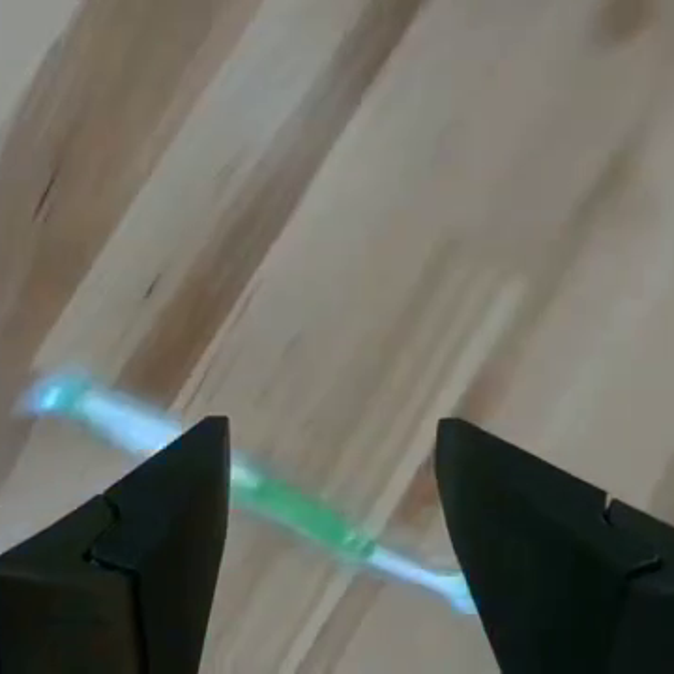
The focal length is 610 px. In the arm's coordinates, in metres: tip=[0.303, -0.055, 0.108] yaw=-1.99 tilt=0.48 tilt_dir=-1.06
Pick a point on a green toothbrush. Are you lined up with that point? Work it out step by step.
Green toothbrush: pixel (255, 491)
Going straight down, the gripper lands at: (220, 408)
Error right in the picture ≈ 0.012 m
Error up in the picture ≈ -0.029 m
Picture right, in the arm's axes = (cos(yaw), sin(yaw)) = (cos(-1.99), sin(-1.99)) = (-0.407, -0.913)
Picture up, in the arm's axes = (-sin(yaw), cos(yaw)) = (0.913, -0.407)
Move = error right × picture right + error up × picture up = 0.012 × (-0.407, -0.913) + (-0.029) × (0.913, -0.407) = (-0.031, 0.001) m
Target = tip + move = (0.303, -0.055) + (-0.031, 0.001) = (0.272, -0.054) m
Distance to move = √((-0.031)² + 0.001²) = 0.031 m
Lined up (within 0.02 m)? 0.031 ≥ 0.02, so no
